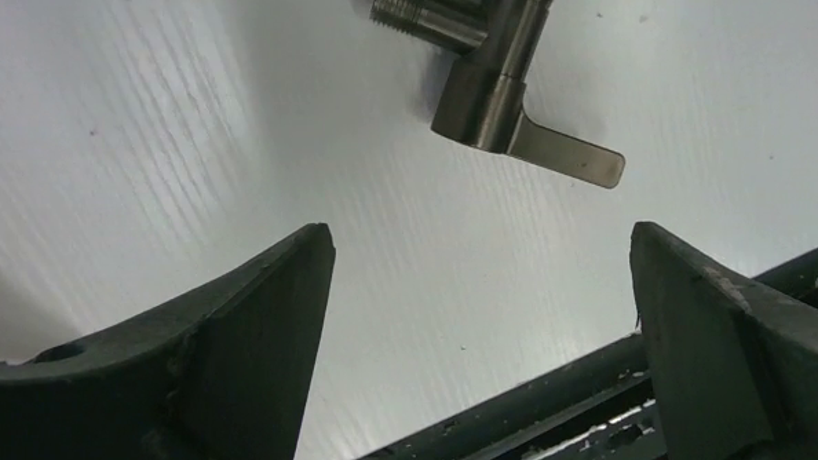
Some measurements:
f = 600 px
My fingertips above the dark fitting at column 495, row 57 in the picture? No.
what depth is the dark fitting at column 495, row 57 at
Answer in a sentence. The distance from the camera to the dark fitting at column 495, row 57 comes out to 21.4 cm.
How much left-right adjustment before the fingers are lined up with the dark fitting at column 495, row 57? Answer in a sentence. Relative to the jaws, the side-to-side position of the dark fitting at column 495, row 57 is 0.5 cm right.
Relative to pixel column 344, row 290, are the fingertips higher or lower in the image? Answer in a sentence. In the image, the fingertips appear higher than pixel column 344, row 290.
